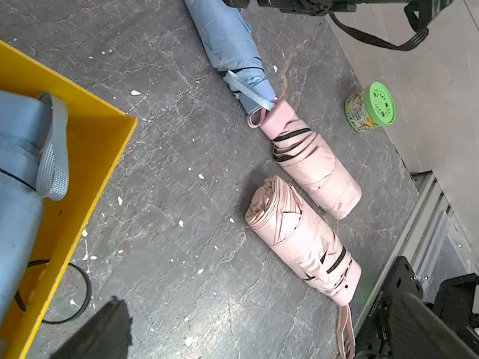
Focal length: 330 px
Report fingertip-to-light blue fabric umbrella located at (224, 30) range. -> 32.2 cm.
From the tips of the fingers, how far forward along the approach axis is the pink umbrella located at (283, 218)? -> 21.2 cm.
Estimate how far the pink umbrella located at (283, 218) sits to the left or right of the gripper tips. -> Right 2.4 cm.
